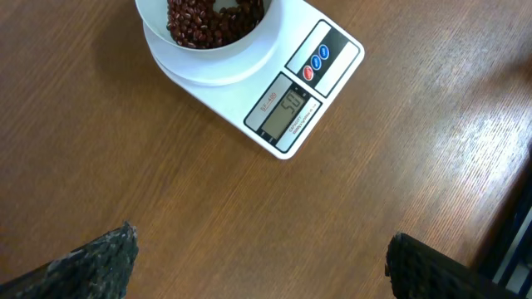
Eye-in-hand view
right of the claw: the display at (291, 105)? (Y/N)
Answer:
Y
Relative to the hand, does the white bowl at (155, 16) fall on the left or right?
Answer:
Left
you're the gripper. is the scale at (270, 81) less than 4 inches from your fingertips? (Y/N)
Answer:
N
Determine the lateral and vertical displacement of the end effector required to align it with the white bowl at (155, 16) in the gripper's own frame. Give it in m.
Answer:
Left 0.102 meters, up 0.075 meters
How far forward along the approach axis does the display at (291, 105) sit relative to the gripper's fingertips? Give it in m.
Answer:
0.204 meters
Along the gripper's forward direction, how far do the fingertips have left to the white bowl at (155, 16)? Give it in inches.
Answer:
8.1 inches
